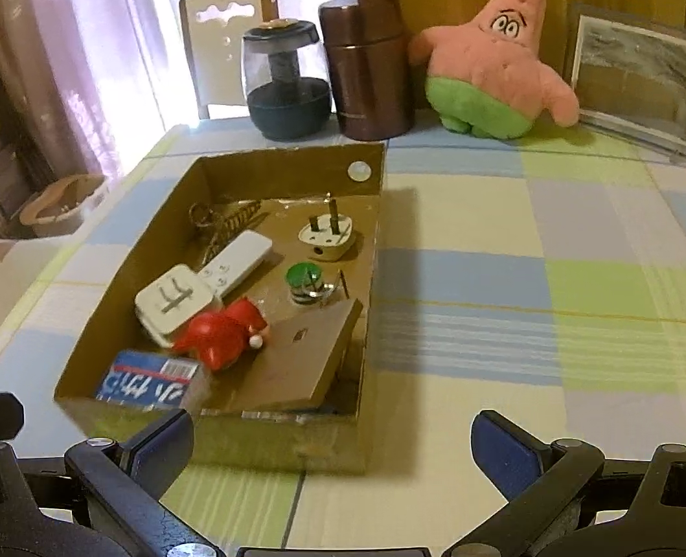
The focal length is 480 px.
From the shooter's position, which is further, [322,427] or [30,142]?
[30,142]

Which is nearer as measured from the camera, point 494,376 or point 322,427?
point 322,427

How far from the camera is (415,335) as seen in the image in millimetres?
376

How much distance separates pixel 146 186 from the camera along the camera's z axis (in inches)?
25.01

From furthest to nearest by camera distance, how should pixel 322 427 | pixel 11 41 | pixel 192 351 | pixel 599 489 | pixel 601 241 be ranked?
pixel 11 41 → pixel 601 241 → pixel 192 351 → pixel 322 427 → pixel 599 489

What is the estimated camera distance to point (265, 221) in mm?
522

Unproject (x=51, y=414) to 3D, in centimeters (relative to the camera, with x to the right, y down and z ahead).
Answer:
(-25.1, 11.5, 35.1)

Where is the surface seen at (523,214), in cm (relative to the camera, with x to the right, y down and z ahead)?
(18.7, -6.8, 47.8)

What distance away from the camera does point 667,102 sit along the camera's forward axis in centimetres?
50.8

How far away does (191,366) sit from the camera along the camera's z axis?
1.104ft

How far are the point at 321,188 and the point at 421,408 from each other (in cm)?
29.9

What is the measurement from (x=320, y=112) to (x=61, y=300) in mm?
430

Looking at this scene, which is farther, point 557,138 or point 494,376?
point 557,138

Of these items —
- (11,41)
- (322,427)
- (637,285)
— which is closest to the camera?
(322,427)

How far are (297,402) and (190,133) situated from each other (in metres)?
0.612

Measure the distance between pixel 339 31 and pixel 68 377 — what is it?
1.678 feet

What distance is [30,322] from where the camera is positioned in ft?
1.464

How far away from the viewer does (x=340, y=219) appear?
1.556ft

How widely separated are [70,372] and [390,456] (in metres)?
0.232

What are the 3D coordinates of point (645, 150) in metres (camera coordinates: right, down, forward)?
(0.411, -0.178, 0.550)

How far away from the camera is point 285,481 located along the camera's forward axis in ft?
0.967

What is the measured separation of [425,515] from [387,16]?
55.8cm

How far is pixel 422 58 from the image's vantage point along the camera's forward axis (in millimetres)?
613
